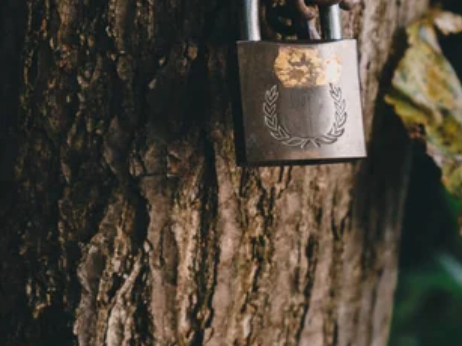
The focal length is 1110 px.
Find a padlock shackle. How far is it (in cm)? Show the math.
Pixel: (256, 24)
Edges: (243, 9), (342, 26)
Size in the image = sqrt((342 - 243)^2 + (26 - 9)^2) = 100 px
Actual size ≈ 3.8 cm
Distance = focal length * actual size / size in the image = 1110 * 3.8 / 100 = 42.2 cm
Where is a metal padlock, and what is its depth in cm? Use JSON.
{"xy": [298, 94], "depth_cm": 41.6}
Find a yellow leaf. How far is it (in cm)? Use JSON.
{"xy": [444, 119], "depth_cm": 49.1}
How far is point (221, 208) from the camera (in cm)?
44.7
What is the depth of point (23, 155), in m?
0.440
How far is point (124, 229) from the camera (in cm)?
43.8
